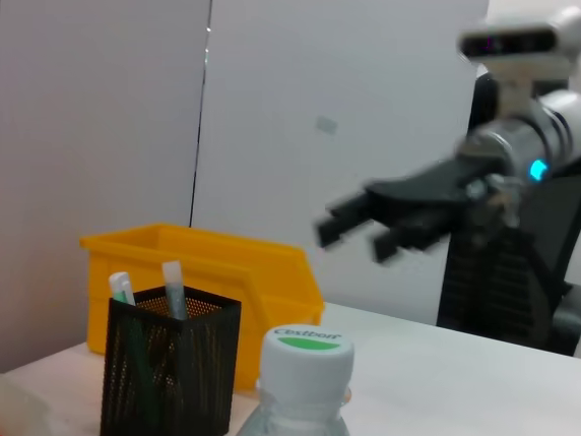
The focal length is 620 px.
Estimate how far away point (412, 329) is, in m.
0.84
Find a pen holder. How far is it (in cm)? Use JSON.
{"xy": [168, 389], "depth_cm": 44.0}
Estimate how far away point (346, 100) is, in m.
0.91
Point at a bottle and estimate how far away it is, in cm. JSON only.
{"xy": [300, 410], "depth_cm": 19.8}
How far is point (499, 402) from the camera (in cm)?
62.9
